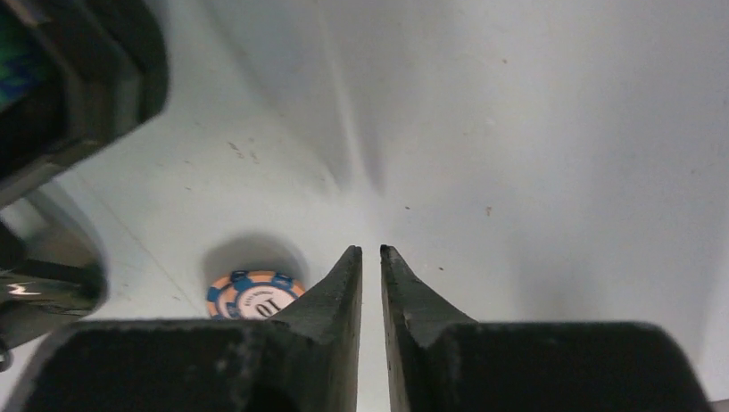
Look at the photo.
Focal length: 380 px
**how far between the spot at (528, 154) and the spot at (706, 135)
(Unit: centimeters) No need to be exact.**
About 7 cm, straight-line.

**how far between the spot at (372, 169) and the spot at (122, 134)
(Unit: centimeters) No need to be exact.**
About 9 cm, straight-line.

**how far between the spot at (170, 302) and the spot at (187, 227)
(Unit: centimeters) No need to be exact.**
About 5 cm, straight-line.

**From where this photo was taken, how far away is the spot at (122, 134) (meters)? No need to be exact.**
The camera is 0.10 m from the spot at (122, 134).

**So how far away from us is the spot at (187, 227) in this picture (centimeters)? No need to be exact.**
It's about 17 cm away.

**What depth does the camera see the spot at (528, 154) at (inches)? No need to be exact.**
6 in from the camera.

